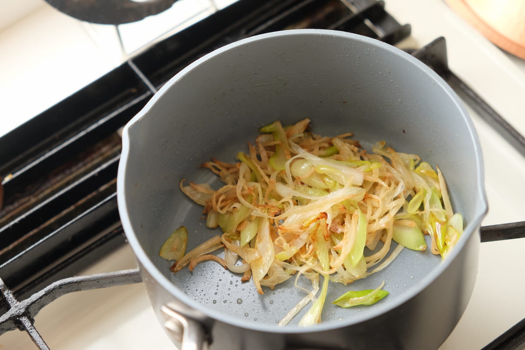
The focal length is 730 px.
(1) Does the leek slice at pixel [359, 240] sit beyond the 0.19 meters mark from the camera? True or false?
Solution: true
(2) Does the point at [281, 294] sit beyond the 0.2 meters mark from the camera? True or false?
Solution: true
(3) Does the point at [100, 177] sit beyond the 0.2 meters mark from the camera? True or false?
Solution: true
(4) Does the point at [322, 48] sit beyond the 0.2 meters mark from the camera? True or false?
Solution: true
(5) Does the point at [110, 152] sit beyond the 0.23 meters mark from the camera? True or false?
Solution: true
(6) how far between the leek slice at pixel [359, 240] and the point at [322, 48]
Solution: Around 100 millimeters, point to point.
